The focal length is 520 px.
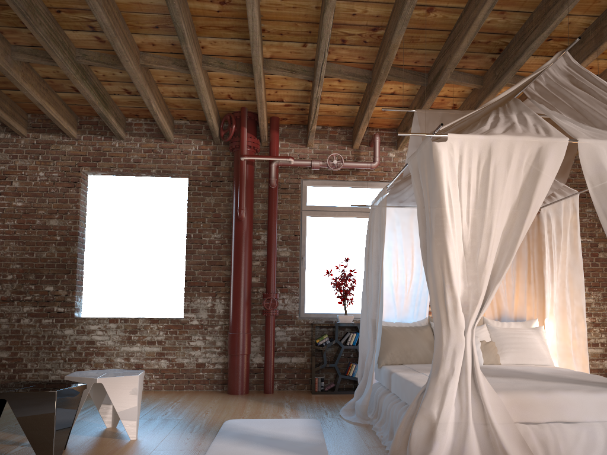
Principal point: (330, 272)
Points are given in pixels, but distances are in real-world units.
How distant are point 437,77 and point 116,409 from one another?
4.07 meters

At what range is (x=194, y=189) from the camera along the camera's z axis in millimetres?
6552

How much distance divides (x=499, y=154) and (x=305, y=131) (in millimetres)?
3922

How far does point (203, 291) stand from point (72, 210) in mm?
1880

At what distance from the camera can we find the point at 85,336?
631 centimetres

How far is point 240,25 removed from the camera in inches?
180

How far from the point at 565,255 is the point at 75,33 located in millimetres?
4984

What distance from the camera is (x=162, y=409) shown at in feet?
17.0

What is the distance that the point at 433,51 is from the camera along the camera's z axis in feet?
16.3

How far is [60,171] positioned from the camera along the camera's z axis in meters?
6.43

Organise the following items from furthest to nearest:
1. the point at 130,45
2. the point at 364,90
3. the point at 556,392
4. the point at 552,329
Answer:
the point at 364,90 > the point at 552,329 > the point at 130,45 > the point at 556,392

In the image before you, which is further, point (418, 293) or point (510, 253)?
point (418, 293)

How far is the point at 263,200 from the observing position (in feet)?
21.7

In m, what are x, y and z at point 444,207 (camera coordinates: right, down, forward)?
(0.69, -0.39, 3.14)

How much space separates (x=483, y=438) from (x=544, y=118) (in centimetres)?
278

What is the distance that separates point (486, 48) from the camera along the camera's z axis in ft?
16.2

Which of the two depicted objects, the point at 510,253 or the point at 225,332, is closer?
the point at 510,253

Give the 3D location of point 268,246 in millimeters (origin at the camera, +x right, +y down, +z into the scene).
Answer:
(-739, -323, 6351)

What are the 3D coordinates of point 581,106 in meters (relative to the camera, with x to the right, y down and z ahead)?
(1.77, -1.17, 3.68)

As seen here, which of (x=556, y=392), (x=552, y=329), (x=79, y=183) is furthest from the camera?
(x=79, y=183)

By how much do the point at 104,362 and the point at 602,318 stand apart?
637cm

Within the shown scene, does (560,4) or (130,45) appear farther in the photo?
(130,45)

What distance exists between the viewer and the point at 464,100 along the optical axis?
236 inches
